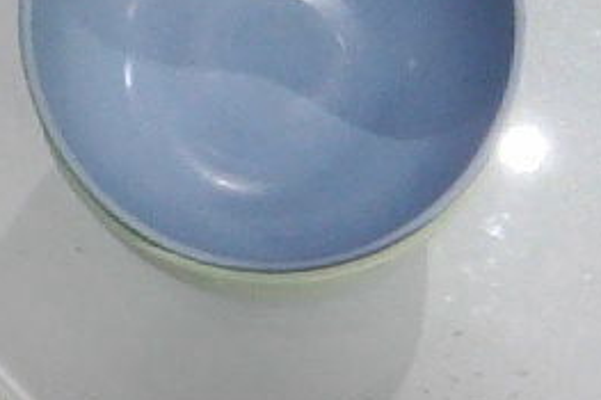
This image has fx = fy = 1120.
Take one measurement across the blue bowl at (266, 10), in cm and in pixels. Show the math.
Physical span ≈ 13.3 cm
Opposite edges: (23, 49), (513, 49)
Span in the image = 513 - 23 = 490 px
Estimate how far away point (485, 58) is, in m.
0.318
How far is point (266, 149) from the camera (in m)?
0.353
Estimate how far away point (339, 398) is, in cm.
34.5
